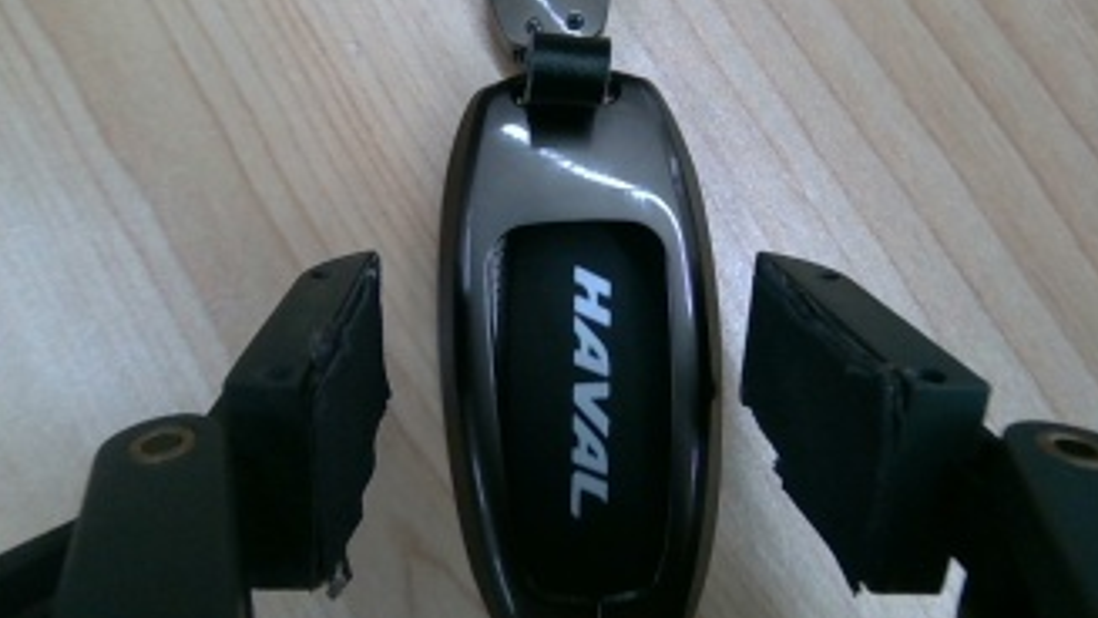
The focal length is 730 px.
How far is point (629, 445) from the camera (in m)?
0.104
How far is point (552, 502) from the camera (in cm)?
10.4
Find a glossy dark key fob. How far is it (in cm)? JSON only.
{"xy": [575, 253], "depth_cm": 10.6}
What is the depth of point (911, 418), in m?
0.066
